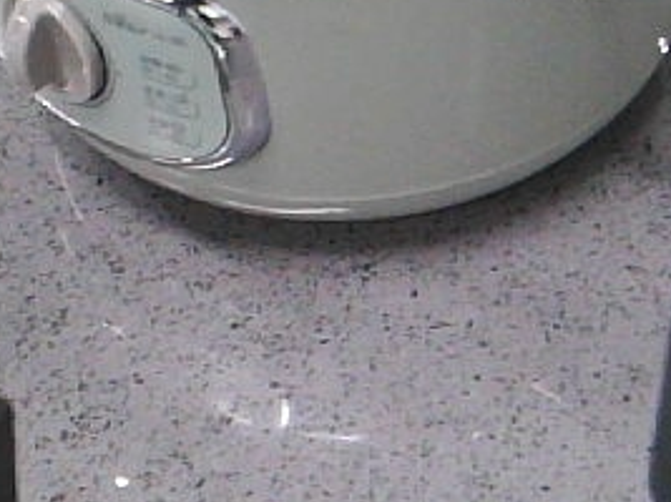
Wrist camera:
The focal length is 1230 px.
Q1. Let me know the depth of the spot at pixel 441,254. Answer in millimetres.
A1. about 407 mm

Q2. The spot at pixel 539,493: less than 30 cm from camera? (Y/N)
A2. N

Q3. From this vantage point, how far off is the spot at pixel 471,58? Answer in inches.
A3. about 13.3 in

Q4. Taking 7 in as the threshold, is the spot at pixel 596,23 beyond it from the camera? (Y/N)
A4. Y

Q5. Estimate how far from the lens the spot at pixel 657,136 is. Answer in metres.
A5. about 0.433 m

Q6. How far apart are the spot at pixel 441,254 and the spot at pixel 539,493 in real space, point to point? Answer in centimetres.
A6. about 8.4 cm

